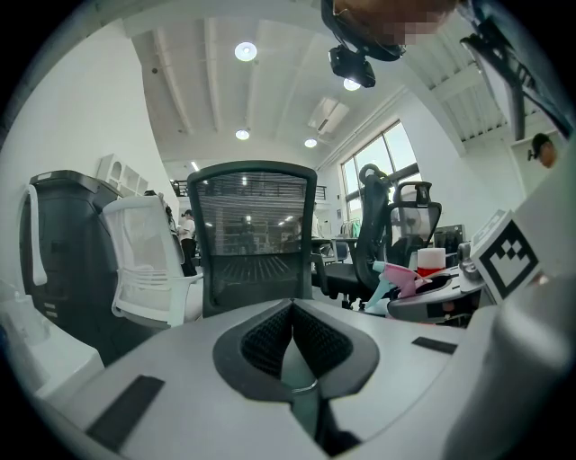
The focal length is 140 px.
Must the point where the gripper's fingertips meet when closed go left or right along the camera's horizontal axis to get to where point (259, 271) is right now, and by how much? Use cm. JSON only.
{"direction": "left", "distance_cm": 12.9}

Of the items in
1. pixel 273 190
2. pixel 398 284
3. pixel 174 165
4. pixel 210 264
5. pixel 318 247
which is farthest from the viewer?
pixel 174 165

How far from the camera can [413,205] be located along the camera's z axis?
0.732 metres

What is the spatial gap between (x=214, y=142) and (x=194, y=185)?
626.8 cm

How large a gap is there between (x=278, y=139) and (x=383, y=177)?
5980mm

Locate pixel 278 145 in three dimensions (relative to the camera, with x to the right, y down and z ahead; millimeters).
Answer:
(-474, -3807, 5363)

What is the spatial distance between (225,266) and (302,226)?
14.15 inches

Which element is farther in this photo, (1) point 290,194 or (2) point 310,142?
(2) point 310,142

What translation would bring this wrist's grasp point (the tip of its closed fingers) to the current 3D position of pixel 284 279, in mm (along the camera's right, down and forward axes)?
(-27, 146, 433)

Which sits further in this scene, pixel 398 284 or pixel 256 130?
pixel 256 130

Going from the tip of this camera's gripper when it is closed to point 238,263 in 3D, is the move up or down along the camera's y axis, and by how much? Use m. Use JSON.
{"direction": "down", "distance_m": 0.078}

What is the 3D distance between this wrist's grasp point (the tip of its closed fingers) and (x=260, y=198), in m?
0.408

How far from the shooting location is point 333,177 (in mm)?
5590

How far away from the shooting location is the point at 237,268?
0.531 meters

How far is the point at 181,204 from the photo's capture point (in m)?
4.363

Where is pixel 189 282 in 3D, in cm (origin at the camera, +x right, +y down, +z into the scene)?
(-40.6, 20.8, 46.2)

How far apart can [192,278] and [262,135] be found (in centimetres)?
640.2

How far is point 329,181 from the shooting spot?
5.828 m

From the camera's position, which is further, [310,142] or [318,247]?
[310,142]

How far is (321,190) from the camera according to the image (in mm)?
6036

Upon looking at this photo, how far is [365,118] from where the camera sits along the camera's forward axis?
3024 mm

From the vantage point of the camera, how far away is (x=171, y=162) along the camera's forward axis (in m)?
4.326

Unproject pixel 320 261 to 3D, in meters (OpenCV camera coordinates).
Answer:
(0.182, 0.176, 0.768)

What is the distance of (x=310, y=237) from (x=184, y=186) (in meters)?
6.544

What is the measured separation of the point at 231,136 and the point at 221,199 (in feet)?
20.612

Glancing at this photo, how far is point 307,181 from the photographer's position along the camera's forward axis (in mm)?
462

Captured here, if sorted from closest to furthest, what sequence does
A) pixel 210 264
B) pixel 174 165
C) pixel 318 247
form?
pixel 210 264, pixel 318 247, pixel 174 165
